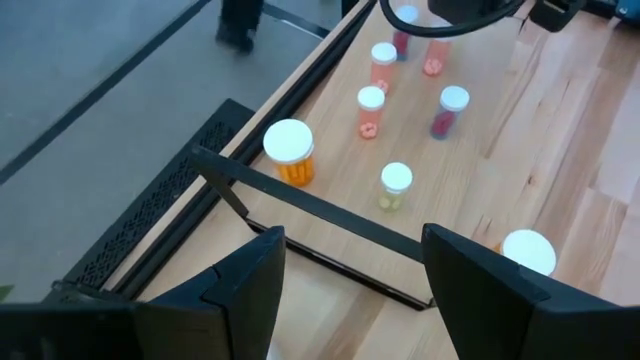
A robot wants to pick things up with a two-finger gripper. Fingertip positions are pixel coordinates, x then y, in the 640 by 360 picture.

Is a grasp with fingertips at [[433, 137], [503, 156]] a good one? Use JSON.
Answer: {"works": false, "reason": "misses"}

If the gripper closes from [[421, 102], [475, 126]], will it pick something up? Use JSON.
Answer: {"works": true}

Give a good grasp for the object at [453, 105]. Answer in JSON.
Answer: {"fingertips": [[425, 107], [468, 123]]}

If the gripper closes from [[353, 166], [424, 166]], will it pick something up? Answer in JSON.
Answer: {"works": false, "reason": "slips"}

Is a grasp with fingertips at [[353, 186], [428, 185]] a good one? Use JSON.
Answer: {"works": true}

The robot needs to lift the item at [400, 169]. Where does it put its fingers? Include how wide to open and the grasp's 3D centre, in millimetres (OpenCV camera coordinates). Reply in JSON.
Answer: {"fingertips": [[368, 182], [417, 198]], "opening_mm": 48, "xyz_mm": [65, 7, 308]}

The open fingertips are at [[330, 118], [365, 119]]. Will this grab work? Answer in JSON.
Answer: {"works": false, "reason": "finger_hits_object"}

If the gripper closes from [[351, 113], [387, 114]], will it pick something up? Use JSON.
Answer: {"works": true}

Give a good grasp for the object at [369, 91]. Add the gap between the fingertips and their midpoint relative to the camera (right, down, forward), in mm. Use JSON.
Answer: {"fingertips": [[347, 113], [391, 117]], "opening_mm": 46, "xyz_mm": [49, -72, 344]}

